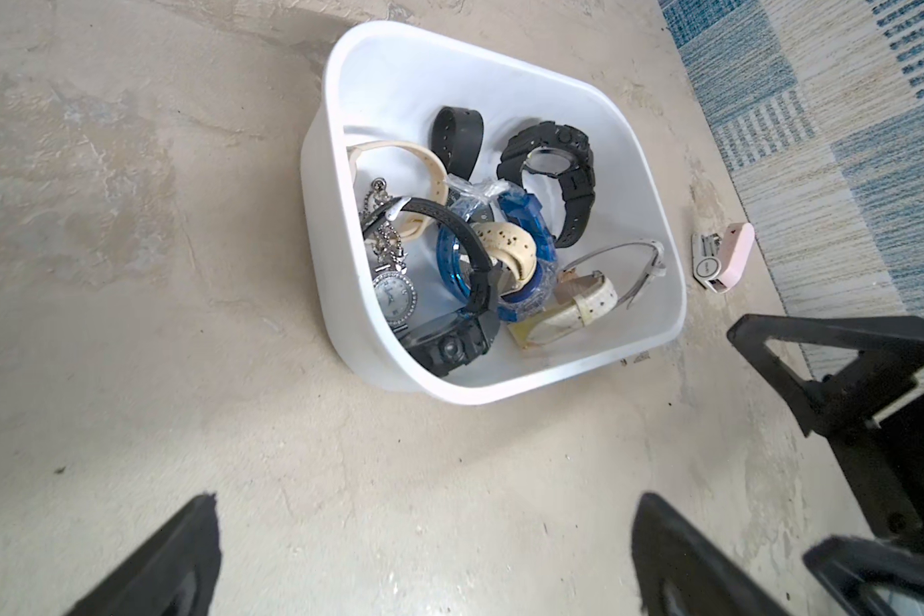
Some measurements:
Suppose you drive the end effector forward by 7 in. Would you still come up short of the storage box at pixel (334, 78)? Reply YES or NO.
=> NO
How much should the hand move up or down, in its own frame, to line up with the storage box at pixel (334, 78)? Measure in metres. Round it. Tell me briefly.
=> Move 0.07 m up.
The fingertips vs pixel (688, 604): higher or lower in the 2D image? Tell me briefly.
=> The fingertips are higher in the 2D image.
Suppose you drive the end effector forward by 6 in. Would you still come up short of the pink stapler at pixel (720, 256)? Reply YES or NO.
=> YES
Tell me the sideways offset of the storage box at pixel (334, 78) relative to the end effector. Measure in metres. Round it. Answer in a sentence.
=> The left/right displacement of the storage box at pixel (334, 78) relative to the tool tip is 0.04 m to the left.
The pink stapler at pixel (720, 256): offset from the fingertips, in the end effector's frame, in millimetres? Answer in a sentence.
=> The gripper should go 286 mm to the right, 108 mm down and 328 mm forward.
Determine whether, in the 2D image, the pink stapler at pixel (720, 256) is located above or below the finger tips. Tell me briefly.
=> The pink stapler at pixel (720, 256) appears above the finger tips in the 2D image.
